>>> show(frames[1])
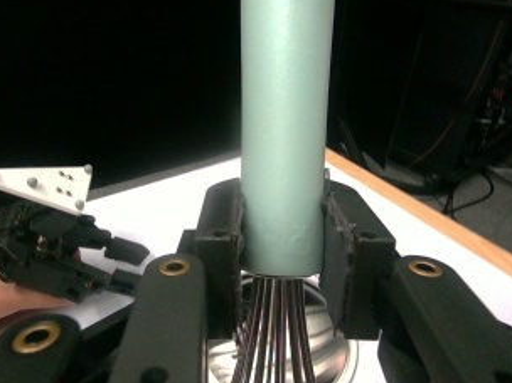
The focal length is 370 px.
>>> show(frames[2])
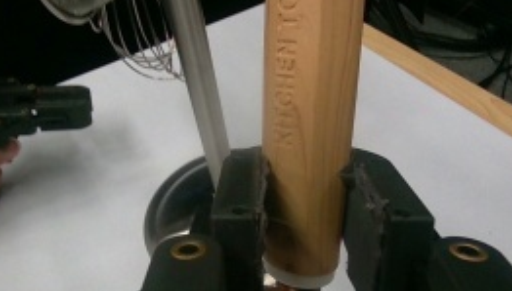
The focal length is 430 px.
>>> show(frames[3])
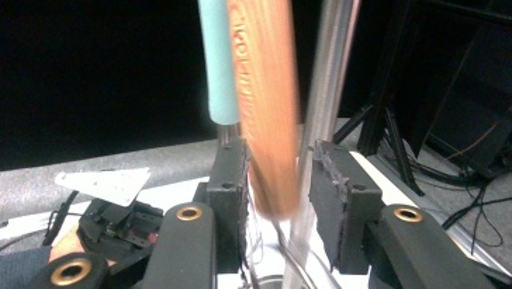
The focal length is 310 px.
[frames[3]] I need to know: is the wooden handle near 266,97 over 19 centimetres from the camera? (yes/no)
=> No
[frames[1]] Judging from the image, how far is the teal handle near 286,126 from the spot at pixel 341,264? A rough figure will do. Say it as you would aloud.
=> Four centimetres
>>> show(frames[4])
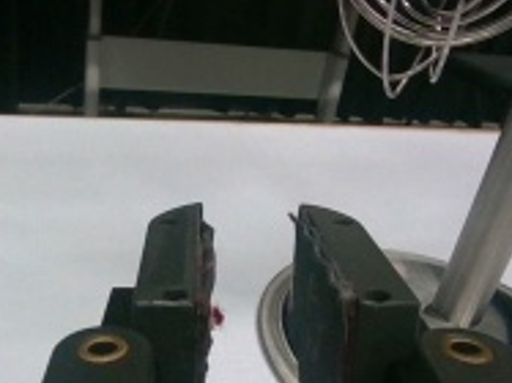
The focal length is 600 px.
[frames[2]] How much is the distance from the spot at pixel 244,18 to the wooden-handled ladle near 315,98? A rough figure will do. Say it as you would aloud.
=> Fifty-two centimetres
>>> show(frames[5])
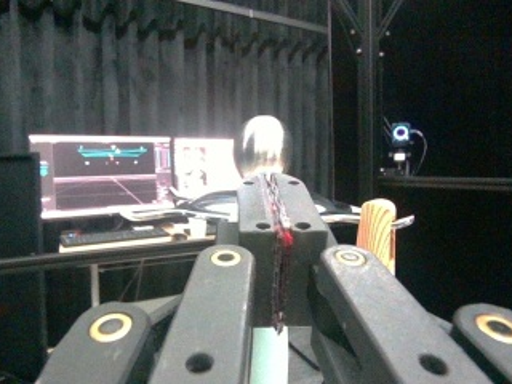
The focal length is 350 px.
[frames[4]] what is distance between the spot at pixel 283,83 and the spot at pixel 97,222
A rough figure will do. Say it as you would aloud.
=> One hundred fifty-five centimetres
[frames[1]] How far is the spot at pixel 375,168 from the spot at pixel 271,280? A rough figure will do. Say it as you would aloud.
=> One hundred sixty centimetres
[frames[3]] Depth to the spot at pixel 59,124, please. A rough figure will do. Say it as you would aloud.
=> One hundred twenty centimetres
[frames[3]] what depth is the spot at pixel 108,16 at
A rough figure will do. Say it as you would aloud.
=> One hundred four centimetres
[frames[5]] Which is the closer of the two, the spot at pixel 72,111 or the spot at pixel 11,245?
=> The spot at pixel 11,245
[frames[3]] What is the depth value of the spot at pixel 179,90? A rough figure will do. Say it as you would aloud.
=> One hundred twenty-nine centimetres
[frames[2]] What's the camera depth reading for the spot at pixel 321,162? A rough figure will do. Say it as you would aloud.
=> Nine centimetres
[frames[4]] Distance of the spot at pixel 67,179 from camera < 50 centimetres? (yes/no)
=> Yes
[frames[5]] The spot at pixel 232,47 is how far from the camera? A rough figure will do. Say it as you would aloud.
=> Two hundred twenty-four centimetres
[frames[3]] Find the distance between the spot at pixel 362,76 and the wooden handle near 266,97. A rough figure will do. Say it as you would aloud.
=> One hundred fifty-nine centimetres
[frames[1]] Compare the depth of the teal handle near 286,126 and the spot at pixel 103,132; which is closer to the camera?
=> The teal handle near 286,126
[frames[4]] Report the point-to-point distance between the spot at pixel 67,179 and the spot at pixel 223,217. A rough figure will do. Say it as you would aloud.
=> Nine centimetres
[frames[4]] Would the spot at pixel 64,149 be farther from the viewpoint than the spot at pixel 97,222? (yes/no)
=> Yes
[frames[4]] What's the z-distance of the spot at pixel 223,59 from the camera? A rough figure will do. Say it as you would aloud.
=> One hundred seventy centimetres
